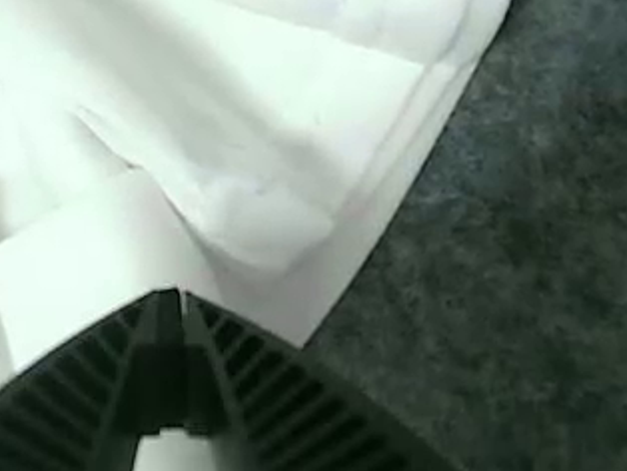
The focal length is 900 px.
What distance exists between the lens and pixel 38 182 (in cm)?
15.0

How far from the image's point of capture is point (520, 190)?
154 millimetres

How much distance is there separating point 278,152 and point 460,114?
0.033 metres

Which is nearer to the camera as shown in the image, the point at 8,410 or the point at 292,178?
the point at 8,410

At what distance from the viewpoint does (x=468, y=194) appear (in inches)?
6.13

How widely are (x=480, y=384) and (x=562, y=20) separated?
2.45 inches

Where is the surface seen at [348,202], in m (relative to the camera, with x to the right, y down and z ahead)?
(0.006, -0.006, 0.153)

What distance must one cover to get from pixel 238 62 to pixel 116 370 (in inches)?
2.68

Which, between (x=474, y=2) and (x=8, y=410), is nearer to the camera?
(x=8, y=410)

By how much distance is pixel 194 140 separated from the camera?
0.465 ft

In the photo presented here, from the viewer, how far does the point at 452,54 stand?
147mm

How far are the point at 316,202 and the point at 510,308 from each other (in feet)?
0.118

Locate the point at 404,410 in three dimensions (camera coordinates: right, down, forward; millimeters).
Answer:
(15, 29, 155)

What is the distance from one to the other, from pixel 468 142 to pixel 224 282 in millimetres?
49

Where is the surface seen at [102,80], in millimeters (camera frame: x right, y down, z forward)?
(-34, -25, 142)

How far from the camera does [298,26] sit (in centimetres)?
15.1

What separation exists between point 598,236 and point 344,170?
4.2 cm

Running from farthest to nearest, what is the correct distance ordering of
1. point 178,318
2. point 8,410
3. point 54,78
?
1. point 54,78
2. point 178,318
3. point 8,410

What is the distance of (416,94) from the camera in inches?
6.04

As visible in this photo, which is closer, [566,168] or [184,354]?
[184,354]

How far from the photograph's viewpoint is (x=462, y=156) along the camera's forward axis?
0.514ft

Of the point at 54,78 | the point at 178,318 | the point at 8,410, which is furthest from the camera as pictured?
the point at 54,78

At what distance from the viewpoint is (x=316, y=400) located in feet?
0.346
